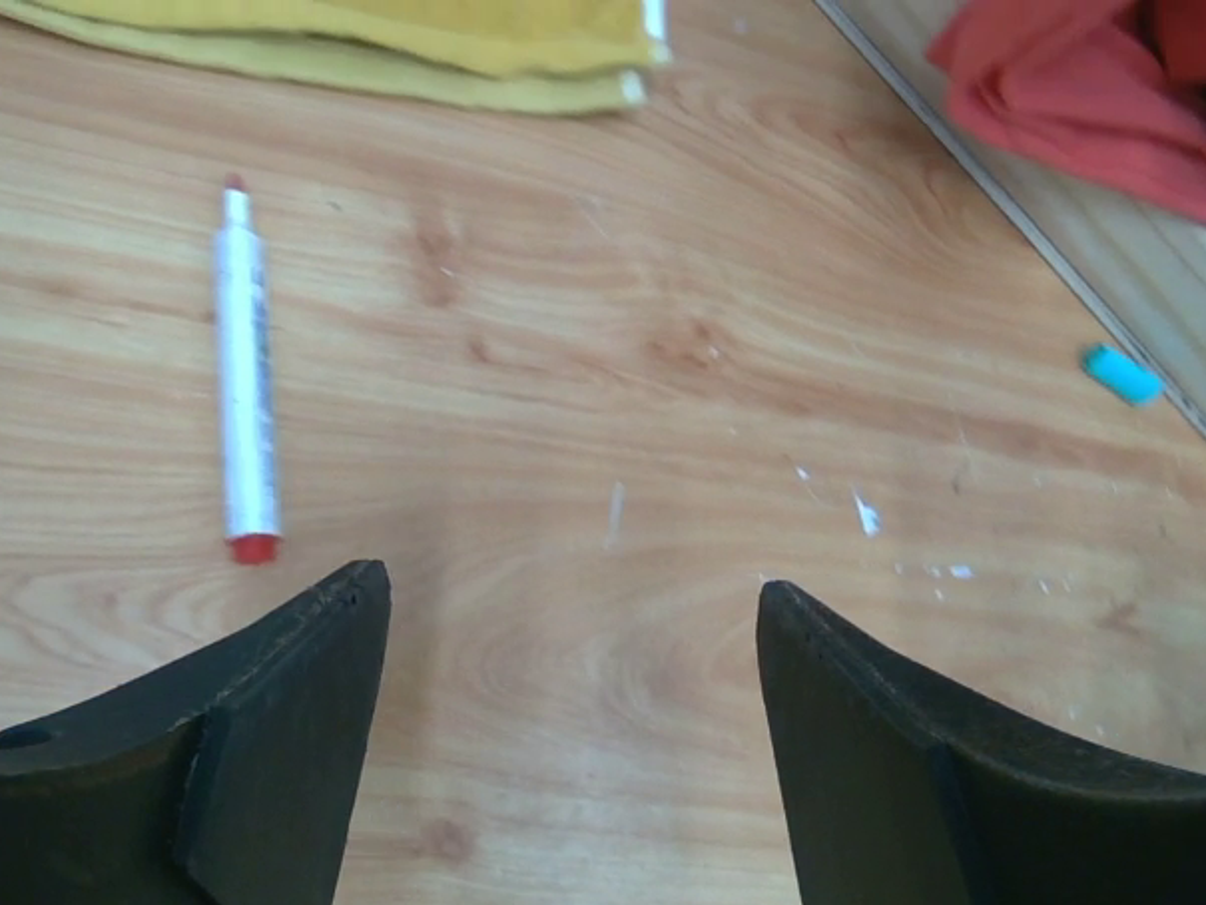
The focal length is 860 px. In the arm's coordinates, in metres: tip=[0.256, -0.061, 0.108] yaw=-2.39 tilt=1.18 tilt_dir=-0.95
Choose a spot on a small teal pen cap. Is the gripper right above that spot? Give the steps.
Small teal pen cap: pixel (1121, 373)
Going straight down, the gripper lands at: (464, 646)
Offset right in the image: about 0.256 m
Offset up in the image: about 0.118 m
Image right, in the arm's axes = (cos(yaw), sin(yaw)) = (cos(-2.39), sin(-2.39)) = (-0.731, -0.683)
Image up, in the arm's axes = (-sin(yaw), cos(yaw)) = (0.683, -0.731)
Move = offset right * image right + offset up * image up = 0.256 * (-0.731, -0.683) + 0.118 * (0.683, -0.731) = (-0.107, -0.261) m
New position = tip + move = (0.256, -0.061) + (-0.107, -0.261) = (0.149, -0.322) m
Length of the move = sqrt((-0.107)^2 + (-0.261)^2) = 0.282 m
Lined up (within 0.02 m)? 0.282 >= 0.02, so no
